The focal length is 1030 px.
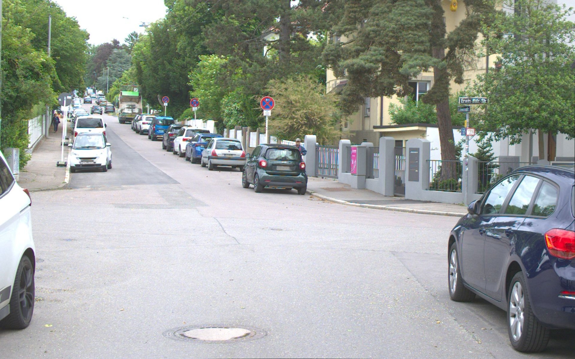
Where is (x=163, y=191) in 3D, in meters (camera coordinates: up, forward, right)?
(-0.47, 30.38, -3.60)

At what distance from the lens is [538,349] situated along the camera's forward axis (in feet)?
26.0

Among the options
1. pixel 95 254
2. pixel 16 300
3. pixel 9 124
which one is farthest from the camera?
pixel 9 124

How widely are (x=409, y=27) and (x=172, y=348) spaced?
23.0 metres

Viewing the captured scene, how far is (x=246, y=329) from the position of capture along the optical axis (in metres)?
8.94

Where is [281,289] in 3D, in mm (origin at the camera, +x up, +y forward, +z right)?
(-1238, 11285, -48)

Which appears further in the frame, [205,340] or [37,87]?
[37,87]

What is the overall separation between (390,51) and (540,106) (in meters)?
5.31

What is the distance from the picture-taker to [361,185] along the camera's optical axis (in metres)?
34.3

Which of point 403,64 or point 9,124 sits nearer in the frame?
point 403,64

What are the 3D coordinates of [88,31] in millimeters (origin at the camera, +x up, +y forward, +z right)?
(10850, 77659, -14926)

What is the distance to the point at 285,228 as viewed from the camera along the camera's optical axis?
19.3m

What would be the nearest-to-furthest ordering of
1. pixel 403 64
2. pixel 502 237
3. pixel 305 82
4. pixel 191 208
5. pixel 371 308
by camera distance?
pixel 502 237
pixel 371 308
pixel 191 208
pixel 403 64
pixel 305 82

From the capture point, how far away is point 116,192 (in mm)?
30142

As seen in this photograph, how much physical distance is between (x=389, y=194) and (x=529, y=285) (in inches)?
935

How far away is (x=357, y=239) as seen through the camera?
17808 millimetres

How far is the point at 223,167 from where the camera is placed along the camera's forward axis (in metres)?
43.9

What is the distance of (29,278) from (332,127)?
131 ft

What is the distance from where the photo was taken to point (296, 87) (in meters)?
47.6

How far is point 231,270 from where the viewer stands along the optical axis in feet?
42.1

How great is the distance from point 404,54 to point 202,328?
2242cm

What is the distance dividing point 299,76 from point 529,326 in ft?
137

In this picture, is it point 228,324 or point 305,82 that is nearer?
point 228,324
